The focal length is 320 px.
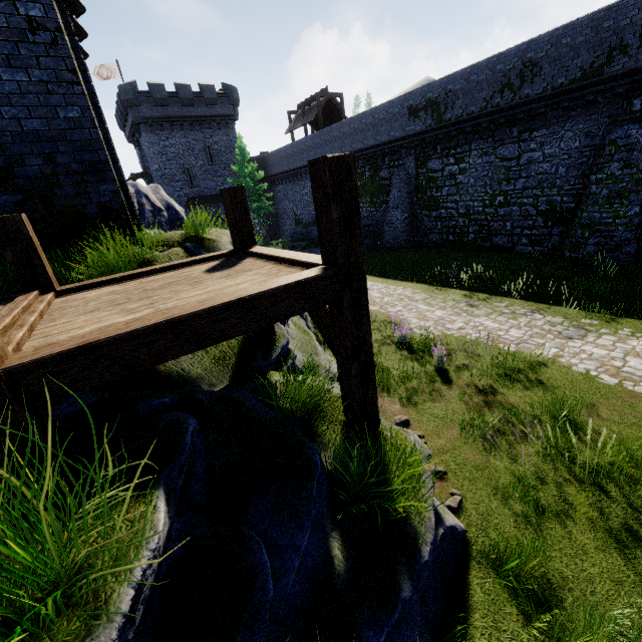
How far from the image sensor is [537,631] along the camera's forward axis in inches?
132

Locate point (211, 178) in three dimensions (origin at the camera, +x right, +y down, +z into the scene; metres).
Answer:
(-12.65, -16.46, 36.97)

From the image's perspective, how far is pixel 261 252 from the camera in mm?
4969

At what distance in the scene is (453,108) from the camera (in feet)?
63.8

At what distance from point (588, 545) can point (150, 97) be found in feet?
139

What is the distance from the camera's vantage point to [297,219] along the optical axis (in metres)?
40.4

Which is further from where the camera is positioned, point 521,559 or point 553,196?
point 553,196

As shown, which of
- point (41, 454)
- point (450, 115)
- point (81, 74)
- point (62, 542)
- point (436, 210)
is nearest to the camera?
point (62, 542)

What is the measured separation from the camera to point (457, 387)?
761 cm

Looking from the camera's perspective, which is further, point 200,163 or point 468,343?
point 200,163

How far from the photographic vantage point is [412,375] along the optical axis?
813 centimetres

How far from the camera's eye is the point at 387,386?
26.4 feet

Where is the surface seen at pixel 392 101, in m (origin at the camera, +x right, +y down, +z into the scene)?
(5.11, -15.61, 22.86)

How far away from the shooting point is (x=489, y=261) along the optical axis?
17797 millimetres

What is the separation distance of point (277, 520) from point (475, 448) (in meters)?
4.57

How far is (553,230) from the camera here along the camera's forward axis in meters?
17.6

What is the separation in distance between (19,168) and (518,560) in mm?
9790

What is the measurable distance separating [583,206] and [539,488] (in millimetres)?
15675

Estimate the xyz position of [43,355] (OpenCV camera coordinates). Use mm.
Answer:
(-1850, 231, 2141)

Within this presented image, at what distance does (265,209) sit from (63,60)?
27.8 metres

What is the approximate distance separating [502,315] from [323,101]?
29.5 m

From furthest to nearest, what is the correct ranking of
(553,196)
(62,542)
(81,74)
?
(553,196), (81,74), (62,542)
